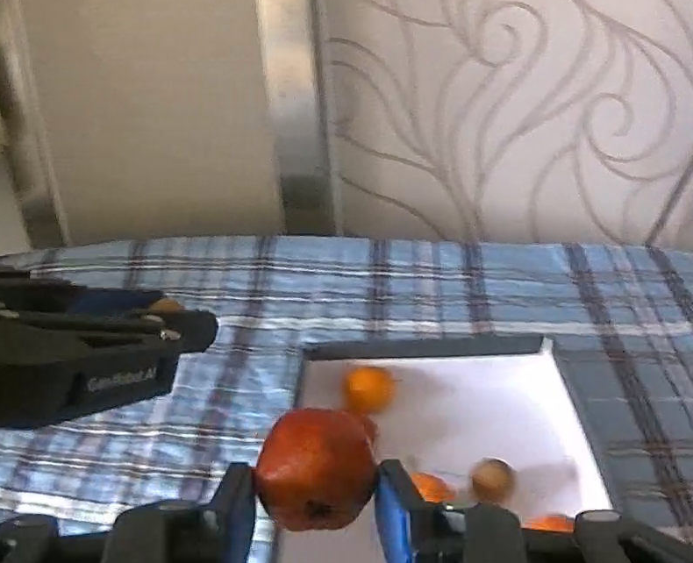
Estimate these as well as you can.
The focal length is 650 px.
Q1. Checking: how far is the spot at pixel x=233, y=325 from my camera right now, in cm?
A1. Close to 55.5 centimeters.

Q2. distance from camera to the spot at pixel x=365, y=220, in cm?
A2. Close to 79.3 centimeters.

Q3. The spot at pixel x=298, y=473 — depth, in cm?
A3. About 13.5 centimeters.

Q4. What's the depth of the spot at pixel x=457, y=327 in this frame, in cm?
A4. About 53.6 centimeters.

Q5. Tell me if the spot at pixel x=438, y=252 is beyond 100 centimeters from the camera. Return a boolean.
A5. false

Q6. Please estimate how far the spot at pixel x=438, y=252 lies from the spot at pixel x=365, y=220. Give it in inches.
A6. Somewhere around 7.3 inches.

